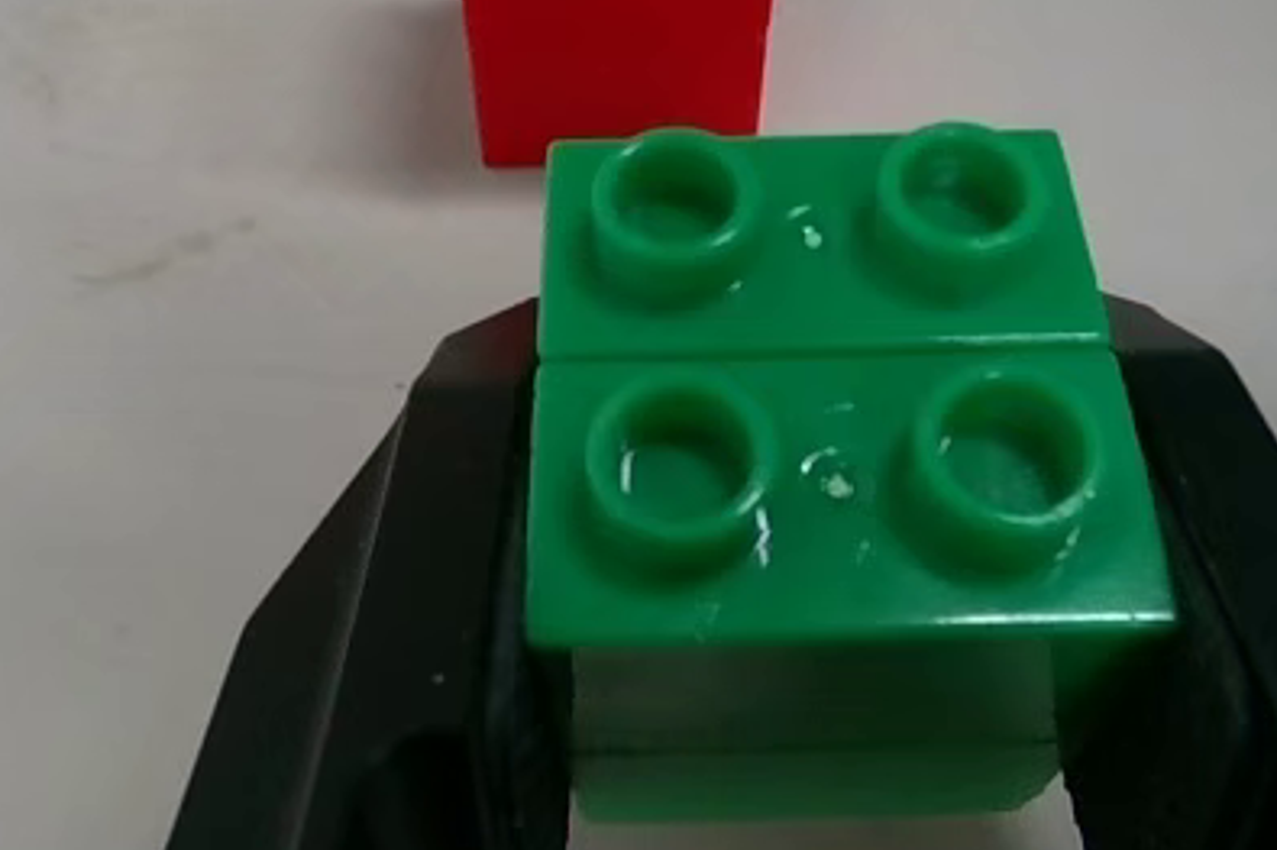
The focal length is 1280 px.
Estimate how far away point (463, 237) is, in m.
0.14
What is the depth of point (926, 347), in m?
0.07
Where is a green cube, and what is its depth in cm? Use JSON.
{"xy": [845, 525], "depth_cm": 6.5}
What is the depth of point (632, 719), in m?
0.07
